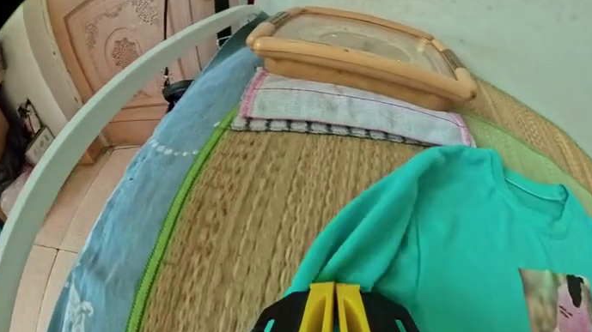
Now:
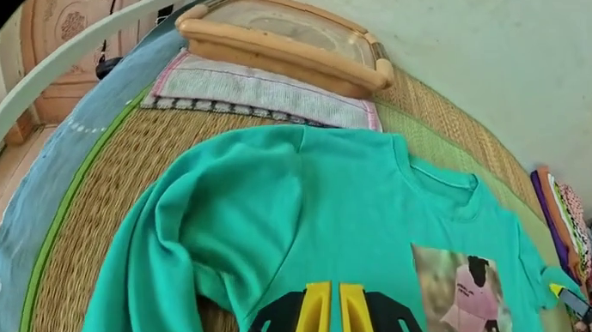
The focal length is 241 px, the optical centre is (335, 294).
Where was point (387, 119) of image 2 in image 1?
[476, 132]
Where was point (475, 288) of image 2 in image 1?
[573, 309]
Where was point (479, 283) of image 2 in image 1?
[577, 303]
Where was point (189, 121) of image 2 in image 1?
[288, 143]
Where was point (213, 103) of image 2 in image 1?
[309, 124]
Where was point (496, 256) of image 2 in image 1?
[589, 273]
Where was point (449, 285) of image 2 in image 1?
[552, 307]
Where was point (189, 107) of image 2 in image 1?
[285, 129]
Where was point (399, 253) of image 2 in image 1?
[509, 278]
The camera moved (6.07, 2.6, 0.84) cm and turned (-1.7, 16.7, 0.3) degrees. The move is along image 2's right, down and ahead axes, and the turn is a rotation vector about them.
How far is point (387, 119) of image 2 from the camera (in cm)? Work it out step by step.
Match in image 1: (476, 132)
Lens distortion: too large to triangulate
Estimated depth ≈ 45.7 cm
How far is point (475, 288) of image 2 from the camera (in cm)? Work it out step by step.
Match in image 1: (573, 309)
Lens distortion: too large to triangulate
Estimated depth ≈ 41.2 cm
